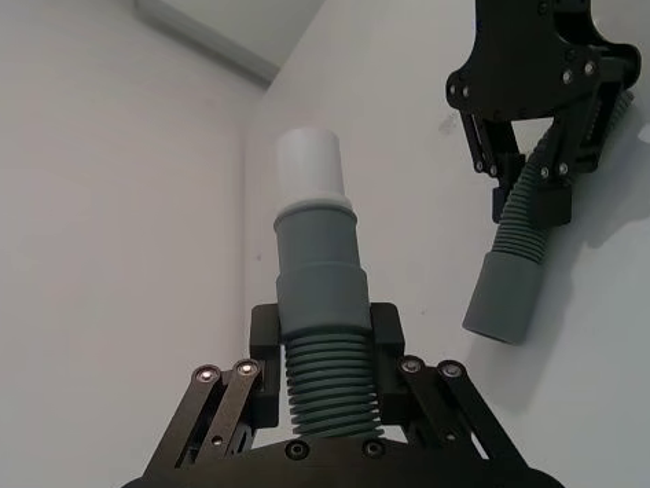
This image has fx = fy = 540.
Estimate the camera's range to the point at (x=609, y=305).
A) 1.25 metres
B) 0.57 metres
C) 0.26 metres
C
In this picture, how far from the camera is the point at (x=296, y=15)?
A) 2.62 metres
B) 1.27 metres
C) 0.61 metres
B
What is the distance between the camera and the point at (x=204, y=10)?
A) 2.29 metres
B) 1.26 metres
B
